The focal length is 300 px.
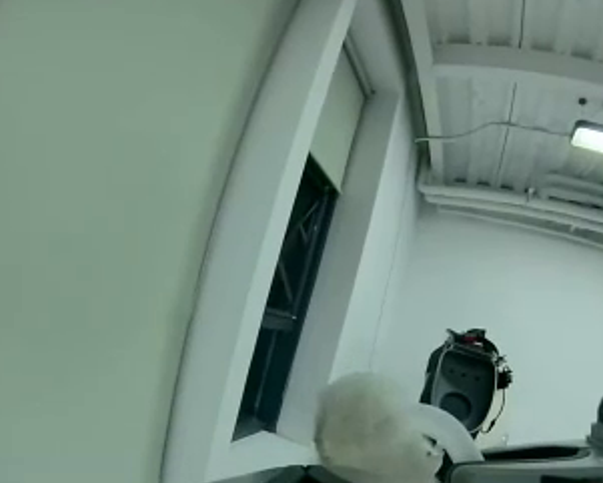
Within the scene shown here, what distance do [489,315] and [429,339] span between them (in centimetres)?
59.3

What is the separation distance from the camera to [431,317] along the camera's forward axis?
2518mm

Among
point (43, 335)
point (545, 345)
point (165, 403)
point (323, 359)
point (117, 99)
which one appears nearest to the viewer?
point (43, 335)

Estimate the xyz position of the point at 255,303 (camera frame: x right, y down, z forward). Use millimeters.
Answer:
(-126, 164, 802)

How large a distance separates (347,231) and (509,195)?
1.652 metres

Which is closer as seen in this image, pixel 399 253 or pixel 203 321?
pixel 203 321

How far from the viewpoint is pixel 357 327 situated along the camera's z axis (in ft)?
5.480

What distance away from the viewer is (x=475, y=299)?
2448 millimetres

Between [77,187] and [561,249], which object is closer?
[77,187]

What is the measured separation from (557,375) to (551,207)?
147.3 cm

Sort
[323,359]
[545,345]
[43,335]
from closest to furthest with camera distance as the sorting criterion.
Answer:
[43,335] → [323,359] → [545,345]

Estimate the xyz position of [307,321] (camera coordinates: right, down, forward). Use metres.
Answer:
(0.030, 0.409, 1.519)

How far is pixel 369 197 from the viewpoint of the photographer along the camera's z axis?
160.5cm

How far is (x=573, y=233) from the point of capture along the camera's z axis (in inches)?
90.23

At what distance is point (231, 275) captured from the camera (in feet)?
2.650

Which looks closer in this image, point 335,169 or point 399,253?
point 335,169

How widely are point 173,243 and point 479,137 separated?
94.93 inches

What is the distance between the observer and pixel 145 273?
68.6cm

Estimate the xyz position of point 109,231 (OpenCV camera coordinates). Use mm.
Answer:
(-406, -38, 600)

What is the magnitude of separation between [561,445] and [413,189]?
2450 millimetres

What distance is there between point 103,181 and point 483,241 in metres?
2.880

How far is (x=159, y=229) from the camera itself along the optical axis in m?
0.715

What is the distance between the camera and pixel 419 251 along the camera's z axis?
273.5 centimetres
